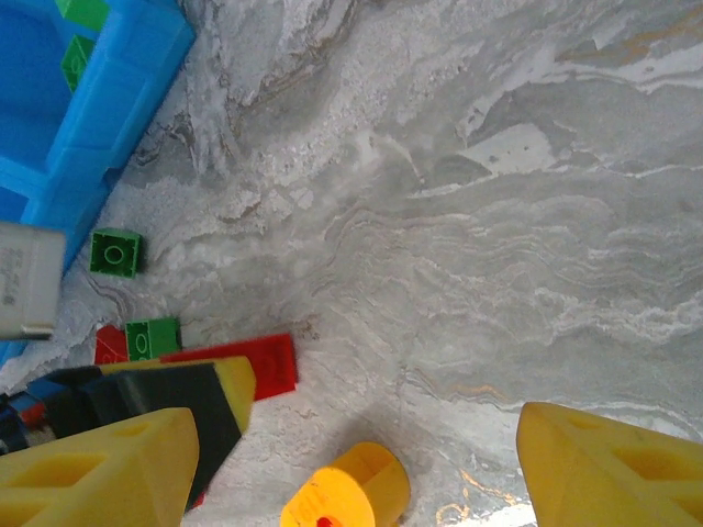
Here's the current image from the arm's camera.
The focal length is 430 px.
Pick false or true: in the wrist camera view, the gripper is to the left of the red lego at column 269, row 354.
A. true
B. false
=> B
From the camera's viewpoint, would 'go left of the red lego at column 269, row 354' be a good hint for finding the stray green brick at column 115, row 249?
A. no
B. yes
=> B
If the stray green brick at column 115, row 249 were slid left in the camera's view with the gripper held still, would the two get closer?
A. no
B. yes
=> A
